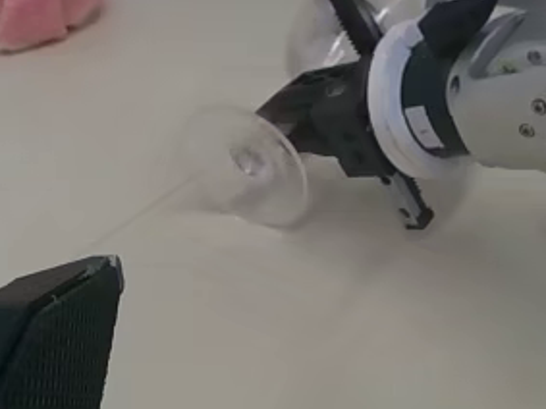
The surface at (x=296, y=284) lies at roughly 0.330 meters from the camera.
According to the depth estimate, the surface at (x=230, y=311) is 0.319 meters from the camera.
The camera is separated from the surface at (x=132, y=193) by 0.398 meters.
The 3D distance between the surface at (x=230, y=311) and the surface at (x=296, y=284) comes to 0.031 meters.
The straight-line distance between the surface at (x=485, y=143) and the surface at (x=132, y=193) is 0.193 meters.
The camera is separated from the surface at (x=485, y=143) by 0.279 meters.
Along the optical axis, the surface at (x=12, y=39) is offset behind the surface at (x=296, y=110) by 0.217 meters.
